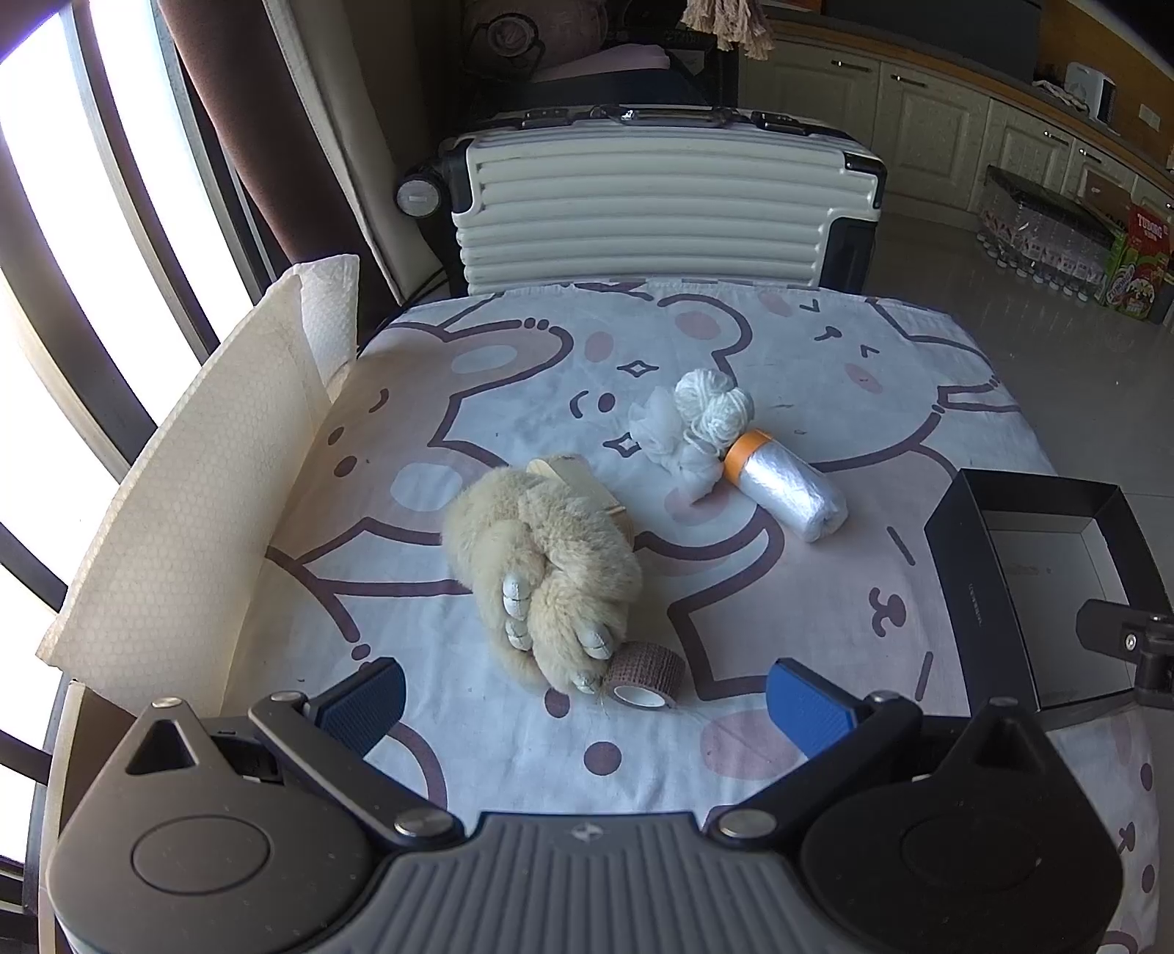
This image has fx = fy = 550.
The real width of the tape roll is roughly 4.1 cm.
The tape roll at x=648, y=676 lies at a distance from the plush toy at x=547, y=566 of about 7.9 cm.
